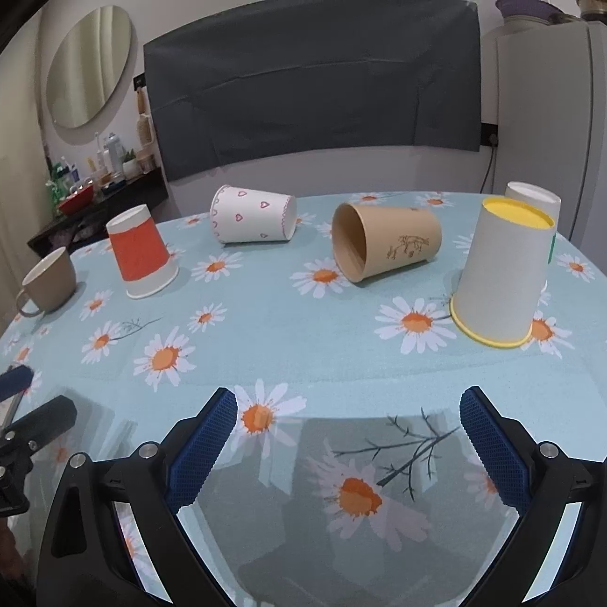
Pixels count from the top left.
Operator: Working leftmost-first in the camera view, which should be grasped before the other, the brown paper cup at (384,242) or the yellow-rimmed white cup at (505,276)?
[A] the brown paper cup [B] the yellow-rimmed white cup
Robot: A
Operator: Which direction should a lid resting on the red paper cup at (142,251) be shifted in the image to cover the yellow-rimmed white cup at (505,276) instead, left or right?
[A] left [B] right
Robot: B
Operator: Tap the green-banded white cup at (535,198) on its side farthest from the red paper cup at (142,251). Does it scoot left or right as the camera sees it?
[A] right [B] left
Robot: B
